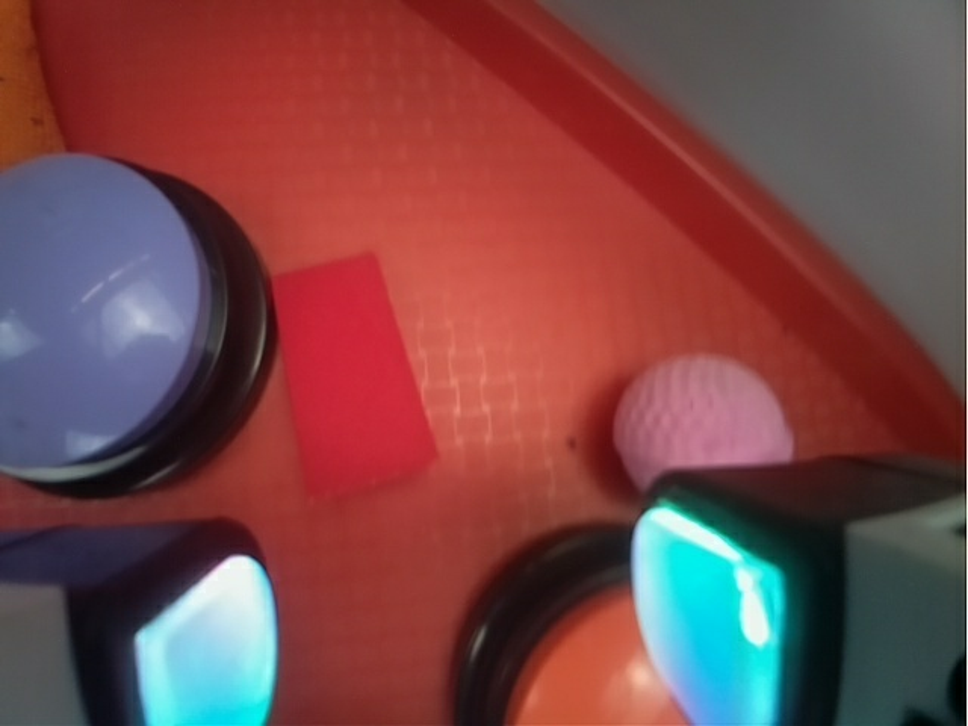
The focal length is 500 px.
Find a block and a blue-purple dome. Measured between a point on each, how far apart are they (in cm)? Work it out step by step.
Block: at (351, 374), depth ~ 12.1 cm
Blue-purple dome: at (91, 310), depth ~ 9.7 cm
Gap in the image plane ~ 5.0 cm
Depth gap = 12.1 - 9.7 = 2.4 cm
Straight-line distance = sqrt(gap in the image plane**2 + depth gap**2) = sqrt(5.0**2 + 2.4**2) = 5.5 cm
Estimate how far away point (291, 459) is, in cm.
12.9
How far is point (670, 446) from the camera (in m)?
0.116
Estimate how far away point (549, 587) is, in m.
0.115
